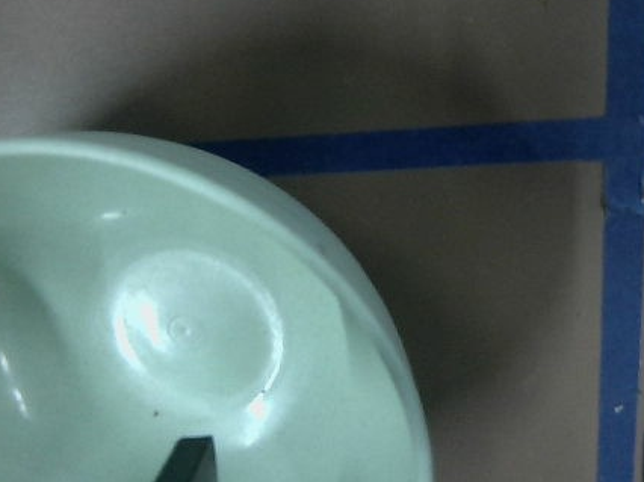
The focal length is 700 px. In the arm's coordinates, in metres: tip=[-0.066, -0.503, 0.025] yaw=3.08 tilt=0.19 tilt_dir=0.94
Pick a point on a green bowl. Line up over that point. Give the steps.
Green bowl: at (106, 296)
Spot straight below the gripper: (425, 447)
Gap right in the picture ≈ -0.086 m
Gap up in the picture ≈ 0.025 m
Picture right, in the arm's axes = (cos(yaw), sin(yaw)) = (cos(3.08), sin(3.08)) = (-0.998, 0.062)
Picture up, in the arm's axes = (-sin(yaw), cos(yaw)) = (-0.062, -0.998)
Move = gap right * picture right + gap up * picture up = -0.086 * (-0.998, 0.062) + 0.025 * (-0.062, -0.998) = (0.084, -0.030) m
Goal = tip + move = (-0.066, -0.503) + (0.084, -0.030) = (0.018, -0.533) m
Distance to move = sqrt(0.084^2 + (-0.030)^2) = 0.089 m
Lined up already (within 0.02 m)? 0.089 >= 0.02, so no
